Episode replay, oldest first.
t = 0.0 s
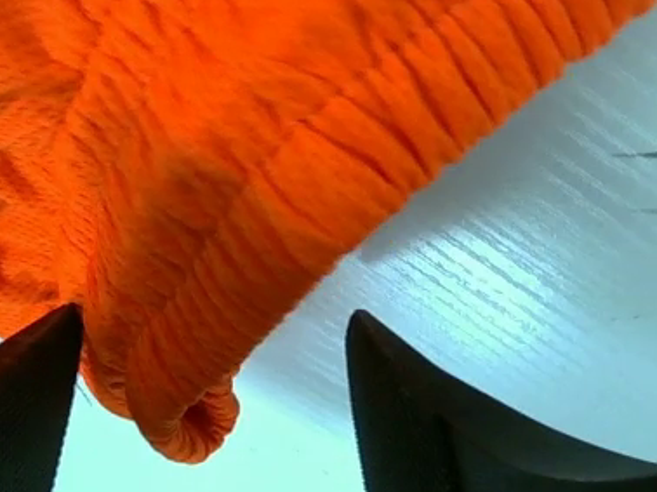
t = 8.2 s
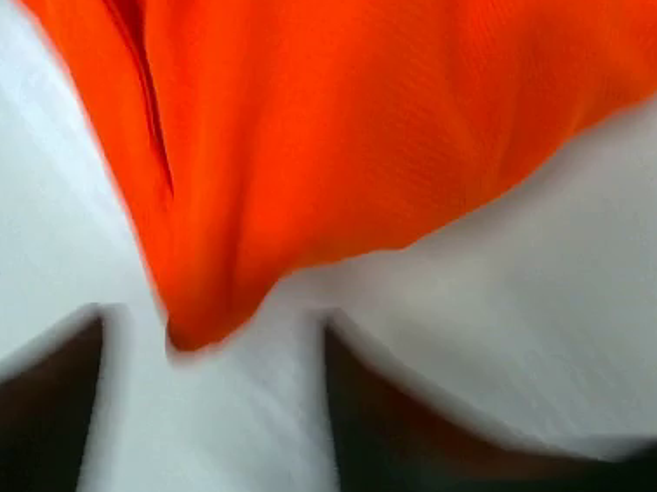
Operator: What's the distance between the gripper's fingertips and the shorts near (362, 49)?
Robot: Approximately 2.6 inches.
